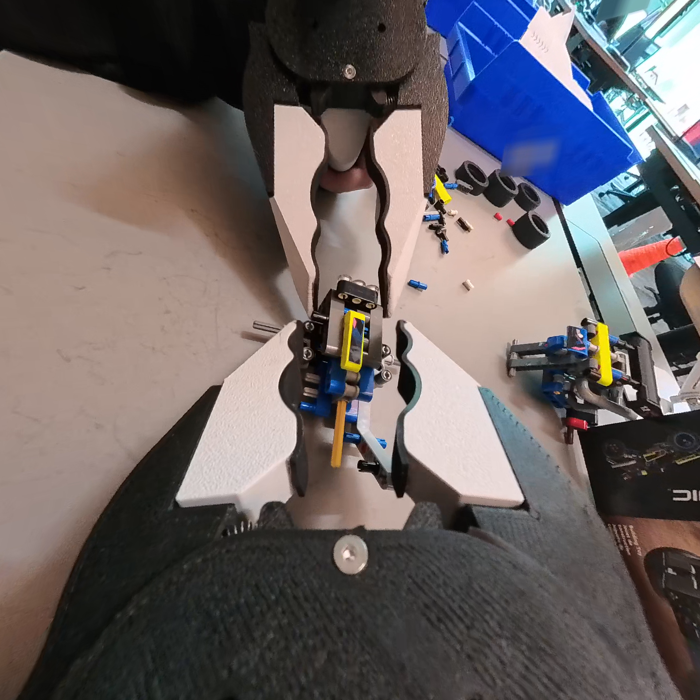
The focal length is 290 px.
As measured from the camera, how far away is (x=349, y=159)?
0.19 m

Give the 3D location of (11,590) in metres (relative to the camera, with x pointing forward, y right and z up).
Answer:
(0.096, -0.110, -0.078)

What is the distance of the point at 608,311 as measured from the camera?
1.377 ft

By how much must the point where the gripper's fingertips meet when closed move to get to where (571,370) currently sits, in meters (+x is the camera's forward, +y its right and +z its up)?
(0.087, 0.181, -0.032)

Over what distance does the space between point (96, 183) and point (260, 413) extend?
17.6cm

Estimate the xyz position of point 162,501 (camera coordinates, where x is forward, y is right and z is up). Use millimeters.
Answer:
(61, -39, -31)

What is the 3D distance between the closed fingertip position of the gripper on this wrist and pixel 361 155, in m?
0.12

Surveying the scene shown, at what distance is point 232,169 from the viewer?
20.8 centimetres

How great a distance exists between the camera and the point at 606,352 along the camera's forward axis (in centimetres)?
22.1

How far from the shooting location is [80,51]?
178 millimetres

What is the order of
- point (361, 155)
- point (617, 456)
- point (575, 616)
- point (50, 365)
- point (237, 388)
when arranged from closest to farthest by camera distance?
point (575, 616) → point (237, 388) → point (50, 365) → point (361, 155) → point (617, 456)

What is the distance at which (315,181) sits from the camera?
153 millimetres

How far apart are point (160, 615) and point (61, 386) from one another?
12.2cm

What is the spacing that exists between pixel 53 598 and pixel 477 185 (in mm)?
459

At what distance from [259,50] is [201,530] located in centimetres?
19.0

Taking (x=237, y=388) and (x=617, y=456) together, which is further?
(x=617, y=456)

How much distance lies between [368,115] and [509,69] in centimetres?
33.3

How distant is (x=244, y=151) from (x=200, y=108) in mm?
44

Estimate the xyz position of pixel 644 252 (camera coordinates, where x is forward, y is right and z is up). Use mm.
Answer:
(2576, 2586, 856)

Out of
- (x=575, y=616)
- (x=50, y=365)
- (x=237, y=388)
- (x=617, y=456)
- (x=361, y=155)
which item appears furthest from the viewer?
(x=617, y=456)

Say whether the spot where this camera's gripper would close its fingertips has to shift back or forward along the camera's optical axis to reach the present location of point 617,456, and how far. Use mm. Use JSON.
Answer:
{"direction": "forward", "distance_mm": 81}

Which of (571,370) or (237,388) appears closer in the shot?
(237,388)

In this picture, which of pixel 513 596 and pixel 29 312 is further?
pixel 29 312

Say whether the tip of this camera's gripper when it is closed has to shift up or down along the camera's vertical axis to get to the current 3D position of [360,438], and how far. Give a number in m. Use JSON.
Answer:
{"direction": "down", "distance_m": 0.057}

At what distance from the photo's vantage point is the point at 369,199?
10.56 inches

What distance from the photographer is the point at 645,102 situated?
2.65m

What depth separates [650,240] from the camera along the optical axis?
114.32 inches
